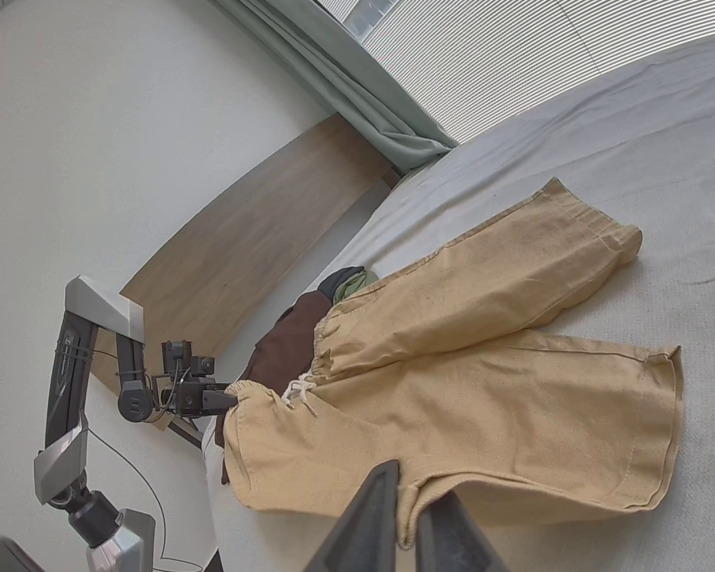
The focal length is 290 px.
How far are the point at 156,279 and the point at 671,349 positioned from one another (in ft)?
3.87

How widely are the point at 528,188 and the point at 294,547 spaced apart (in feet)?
1.90

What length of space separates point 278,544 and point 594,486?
32.1 cm

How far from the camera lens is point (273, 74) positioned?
4.125 ft

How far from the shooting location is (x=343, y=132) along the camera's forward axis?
1358 mm

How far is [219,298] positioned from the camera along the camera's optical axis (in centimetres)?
98.4

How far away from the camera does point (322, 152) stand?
128.6 cm

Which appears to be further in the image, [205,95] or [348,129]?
[348,129]

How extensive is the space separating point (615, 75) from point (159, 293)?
5.021 ft

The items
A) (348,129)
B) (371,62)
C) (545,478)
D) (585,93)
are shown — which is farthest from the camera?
(348,129)

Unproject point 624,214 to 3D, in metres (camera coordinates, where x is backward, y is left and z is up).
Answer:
(-0.219, -0.264, 0.079)

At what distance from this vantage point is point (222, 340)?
37.78 inches

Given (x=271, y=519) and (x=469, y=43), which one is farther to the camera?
(x=469, y=43)

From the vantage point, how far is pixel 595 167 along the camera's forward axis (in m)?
0.31

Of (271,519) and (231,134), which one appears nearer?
(271,519)

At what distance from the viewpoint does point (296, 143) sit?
4.058 feet

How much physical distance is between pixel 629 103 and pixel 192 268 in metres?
1.26

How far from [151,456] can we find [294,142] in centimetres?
135.0

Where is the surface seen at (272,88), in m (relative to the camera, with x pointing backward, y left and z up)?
(-1.248, 0.423, 0.930)

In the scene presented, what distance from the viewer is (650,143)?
9.80 inches

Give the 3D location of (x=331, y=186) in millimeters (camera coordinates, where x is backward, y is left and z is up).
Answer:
(-1272, 121, 438)

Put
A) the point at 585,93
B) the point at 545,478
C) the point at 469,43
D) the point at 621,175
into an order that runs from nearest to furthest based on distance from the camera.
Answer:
the point at 545,478 → the point at 621,175 → the point at 585,93 → the point at 469,43

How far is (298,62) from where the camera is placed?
1166 mm
